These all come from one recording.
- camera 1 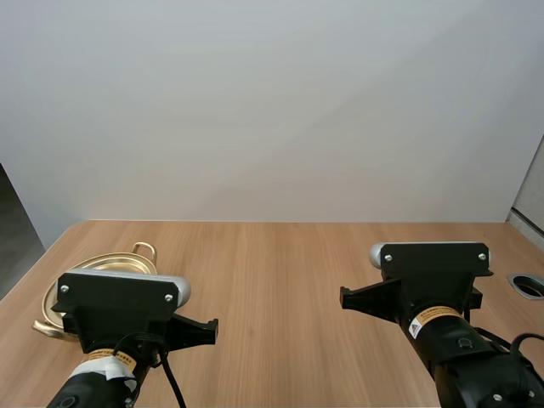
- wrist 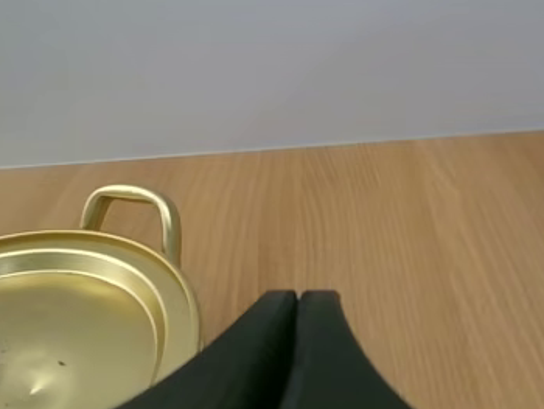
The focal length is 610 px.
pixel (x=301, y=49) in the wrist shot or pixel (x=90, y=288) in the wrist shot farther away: pixel (x=301, y=49) in the wrist shot
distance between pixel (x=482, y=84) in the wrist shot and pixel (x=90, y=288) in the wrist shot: 34 centimeters
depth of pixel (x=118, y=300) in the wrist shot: 26 centimeters
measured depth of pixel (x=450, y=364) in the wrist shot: 29 centimeters
